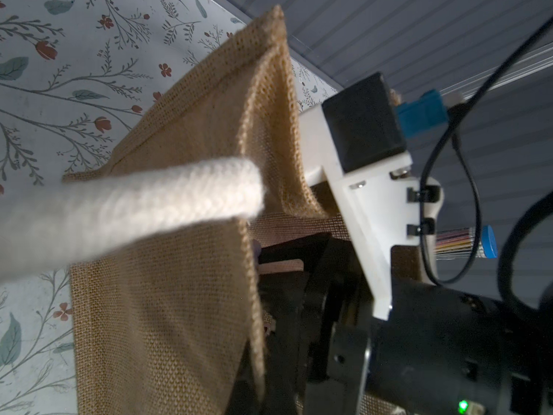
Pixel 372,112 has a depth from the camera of 10 cm.
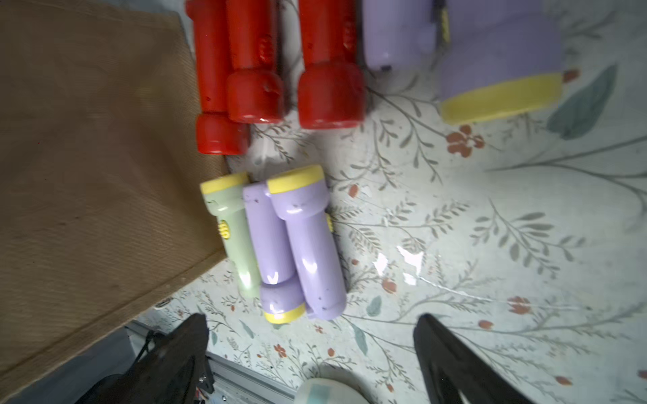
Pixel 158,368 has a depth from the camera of 7 cm.
